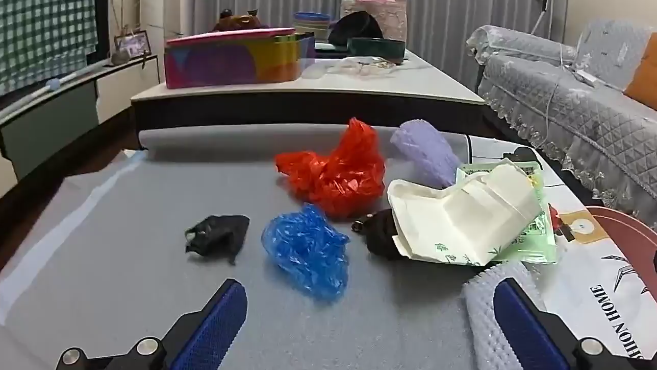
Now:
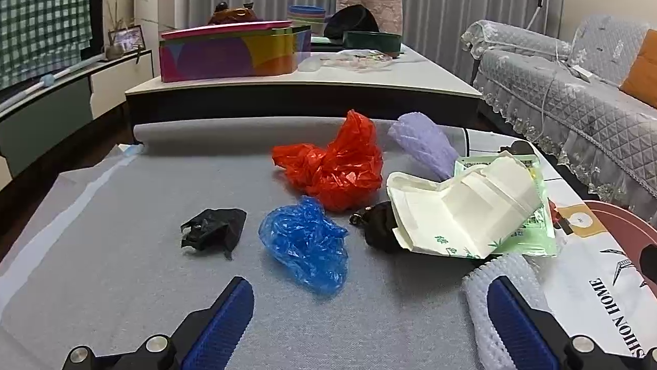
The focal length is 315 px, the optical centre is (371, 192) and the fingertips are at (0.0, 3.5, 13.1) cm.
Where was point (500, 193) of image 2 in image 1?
[500, 200]
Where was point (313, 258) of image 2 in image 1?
[314, 264]
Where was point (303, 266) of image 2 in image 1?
[305, 272]
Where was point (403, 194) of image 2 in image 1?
[404, 202]
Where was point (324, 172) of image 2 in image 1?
[326, 179]
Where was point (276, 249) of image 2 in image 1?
[278, 256]
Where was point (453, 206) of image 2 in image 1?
[454, 213]
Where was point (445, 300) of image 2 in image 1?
[444, 307]
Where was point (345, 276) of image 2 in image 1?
[346, 283]
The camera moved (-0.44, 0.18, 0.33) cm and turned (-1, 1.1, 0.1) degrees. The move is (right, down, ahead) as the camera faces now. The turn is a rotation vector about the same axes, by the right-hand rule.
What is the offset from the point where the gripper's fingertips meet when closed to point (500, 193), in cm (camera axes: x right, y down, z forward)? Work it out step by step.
Match in image 1: (500, 200)
Lens distortion: small
With the camera's turn undone = (500, 200) rotated by (1, -1.1, -0.1) degrees = (493, 194)
Parallax in x = 493 - 500 = -7 px, too small to triangulate
Depth by eye ~ 25.7 cm
Right of the camera ~ 11.1 cm
Down from the camera ~ 0.1 cm
From the fingertips = (right, down, depth) - fingertips = (11.1, 0.1, 25.7) - (0.0, 3.5, 13.1) = (11.1, -3.4, 12.6) cm
Is that point where the fingertips would close? no
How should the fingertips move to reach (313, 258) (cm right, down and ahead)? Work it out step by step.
Match in image 1: (314, 264)
Lens distortion: small
With the camera's turn undone = (314, 264) rotated by (1, -1.1, -0.1) degrees = (308, 259)
Parallax in x = 308 - 313 = -5 px, too small to triangulate
Depth by eye ~ 23.5 cm
Right of the camera ~ -4.5 cm
Down from the camera ~ 5.0 cm
From the fingertips = (right, down, depth) - fingertips = (-4.5, 5.0, 23.5) - (0.0, 3.5, 13.1) = (-4.5, 1.5, 10.4) cm
Is that point where the fingertips would close? no
